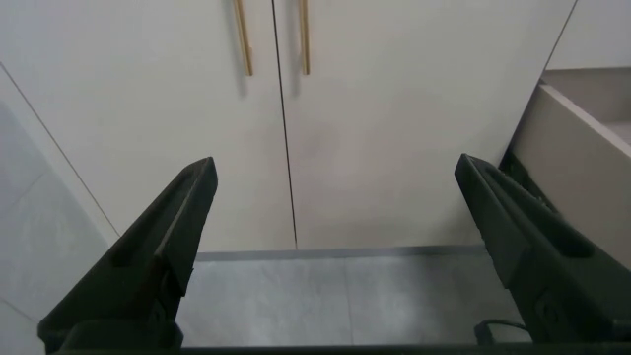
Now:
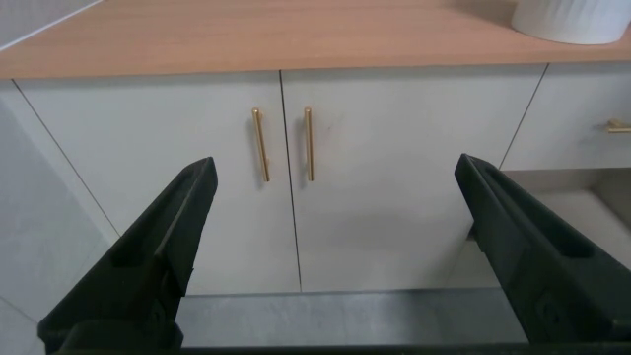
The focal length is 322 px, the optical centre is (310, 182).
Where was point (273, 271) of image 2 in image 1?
[263, 220]
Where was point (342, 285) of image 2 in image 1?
[345, 240]
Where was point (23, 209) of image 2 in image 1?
out of view
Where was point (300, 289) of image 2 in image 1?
[295, 246]
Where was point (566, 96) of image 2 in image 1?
out of view
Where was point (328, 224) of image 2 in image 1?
[328, 149]
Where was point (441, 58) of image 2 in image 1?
out of view
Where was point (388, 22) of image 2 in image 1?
out of view
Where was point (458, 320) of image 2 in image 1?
[480, 285]
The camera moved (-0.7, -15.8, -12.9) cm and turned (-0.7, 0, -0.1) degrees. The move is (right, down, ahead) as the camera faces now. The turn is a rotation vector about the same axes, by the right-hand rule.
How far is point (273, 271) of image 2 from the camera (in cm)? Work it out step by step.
In image 1: (263, 220)
Lens distortion: small
Without the rotation = (263, 220) rotated by (0.7, 0, 0.1) degrees = (263, 216)
Parallax in y = 216 - 271 = -55 px
Pixels from centre = 216 - 182 = 34 px
Depth = (focal length × move down - pixels from centre × move ahead) / parallax = (322 × (-15.8) - 34 × (-12.9)) / (-55) = (-5087.6 - (-438.6)) / (-55) = -4649 / (-55) = 84.5 cm
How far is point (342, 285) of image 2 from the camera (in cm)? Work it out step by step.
In image 1: (345, 240)
Lens distortion: small
Without the rotation = (345, 240) rotated by (0.7, 0, 0.1) degrees = (345, 236)
Parallax in y = 236 - 285 = -49 px
Pixels from centre = 236 - 182 = 54 px
Depth = (focal length × move down - pixels from centre × move ahead) / parallax = (322 × (-15.8) - 54 × (-12.9)) / (-49) = (-5087.6 - (-696.6)) / (-49) = -4391 / (-49) = 89.6 cm
